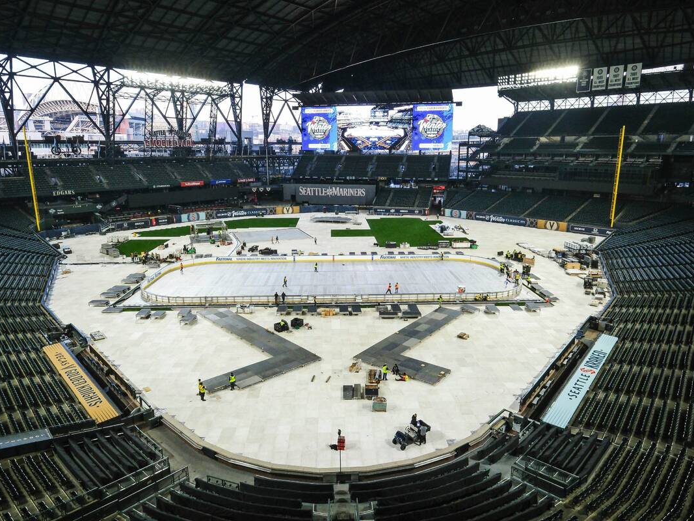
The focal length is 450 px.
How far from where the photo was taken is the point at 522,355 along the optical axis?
2843 centimetres

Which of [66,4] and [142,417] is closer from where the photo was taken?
[142,417]

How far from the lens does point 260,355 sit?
2867cm

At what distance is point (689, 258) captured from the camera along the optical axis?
139 feet

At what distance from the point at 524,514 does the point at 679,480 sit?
6470mm

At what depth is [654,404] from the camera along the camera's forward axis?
2101cm

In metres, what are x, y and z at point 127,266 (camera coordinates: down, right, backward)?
(0.63, -24.78, -51.01)

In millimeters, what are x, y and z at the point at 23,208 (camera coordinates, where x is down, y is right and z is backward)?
(-7894, -49529, -68955)

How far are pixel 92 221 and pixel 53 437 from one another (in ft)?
215

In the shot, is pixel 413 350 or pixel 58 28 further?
pixel 58 28

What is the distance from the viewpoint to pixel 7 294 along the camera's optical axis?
122ft

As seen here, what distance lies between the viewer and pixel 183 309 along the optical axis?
37.0 meters

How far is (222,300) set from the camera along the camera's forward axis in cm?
3869

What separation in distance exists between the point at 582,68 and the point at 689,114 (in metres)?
17.6

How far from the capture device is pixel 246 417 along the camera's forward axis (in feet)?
72.0

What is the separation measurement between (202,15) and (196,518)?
204ft

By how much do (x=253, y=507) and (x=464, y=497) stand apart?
6945mm

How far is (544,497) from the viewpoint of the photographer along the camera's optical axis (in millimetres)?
15412

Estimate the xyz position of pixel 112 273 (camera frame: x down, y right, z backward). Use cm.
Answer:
(136, -2499, -4801)

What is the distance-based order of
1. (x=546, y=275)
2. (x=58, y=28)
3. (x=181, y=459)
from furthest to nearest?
(x=58, y=28) → (x=546, y=275) → (x=181, y=459)

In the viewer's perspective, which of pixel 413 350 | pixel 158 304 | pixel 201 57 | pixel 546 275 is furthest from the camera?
pixel 201 57

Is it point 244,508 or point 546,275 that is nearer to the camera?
point 244,508

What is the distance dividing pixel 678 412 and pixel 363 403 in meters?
14.1
